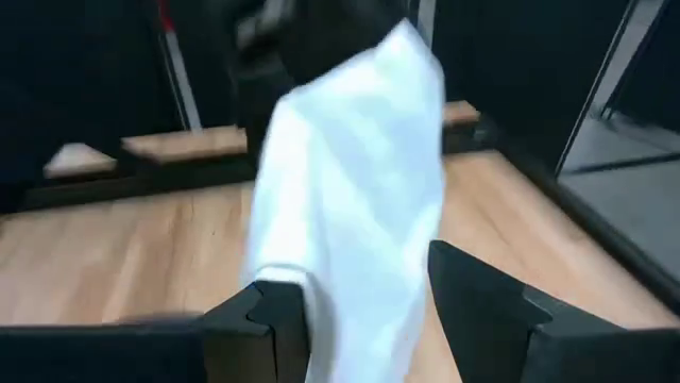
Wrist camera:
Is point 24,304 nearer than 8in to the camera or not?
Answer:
no
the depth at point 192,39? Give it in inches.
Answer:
41.1
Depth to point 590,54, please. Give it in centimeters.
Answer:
136.7
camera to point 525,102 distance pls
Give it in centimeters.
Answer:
145.4
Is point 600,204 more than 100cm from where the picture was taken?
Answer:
yes
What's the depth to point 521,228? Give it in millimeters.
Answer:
420
